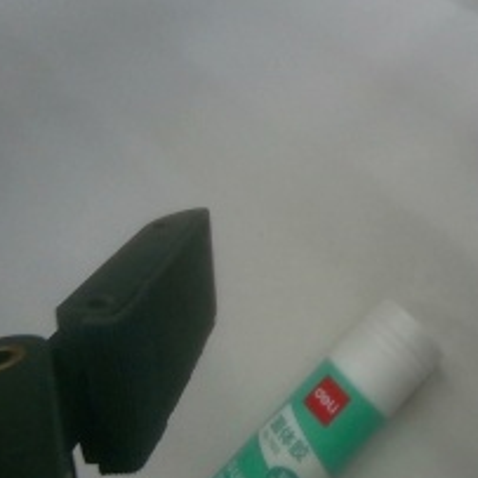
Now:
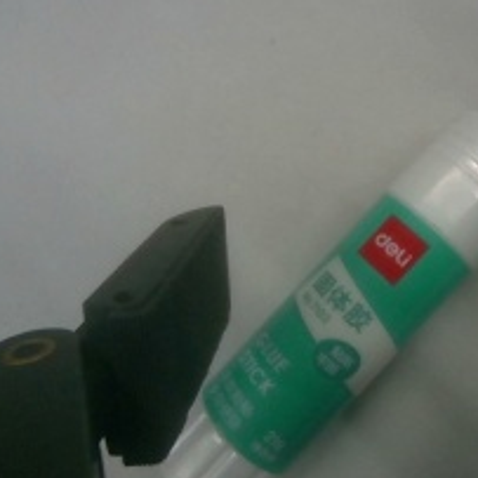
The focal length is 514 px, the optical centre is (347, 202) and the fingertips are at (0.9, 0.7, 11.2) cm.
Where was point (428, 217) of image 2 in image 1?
[352, 377]
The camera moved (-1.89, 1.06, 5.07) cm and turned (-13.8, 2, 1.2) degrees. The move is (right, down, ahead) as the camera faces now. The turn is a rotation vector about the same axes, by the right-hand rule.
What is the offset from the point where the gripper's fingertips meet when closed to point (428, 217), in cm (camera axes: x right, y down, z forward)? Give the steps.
Match in image 1: (352, 377)
Lens distortion: small
Corrected for the turn = (352, 377) rotated by (13.8, -2, -1.2) degrees = (336, 247)
Parallax in x = 336 - 428 = -92 px
Pixels from centre = 336 - 347 = -11 px
Depth = (focal length × move right - pixels from centre × move ahead) / parallax = (514 × (-1.89) - (-11) × 5.07) / (-92) = (-971.46 - (-55.77)) / (-92) = -915.69 / (-92) = 10.0 cm
Right of the camera = (x - centre x) × depth / focal length = (428 - 347) × 10.0 / 514 = 1.6 cm
Down from the camera = (y - centre y) × depth / focal length = (217 - 202) × 10.0 / 514 = 0.3 cm
From the fingertips = (right, down, depth) - fingertips = (1.6, 0.3, 10.0) - (0.9, 0.7, 11.2) = (0.7, -0.4, -1.2) cm
Between the fingers? yes
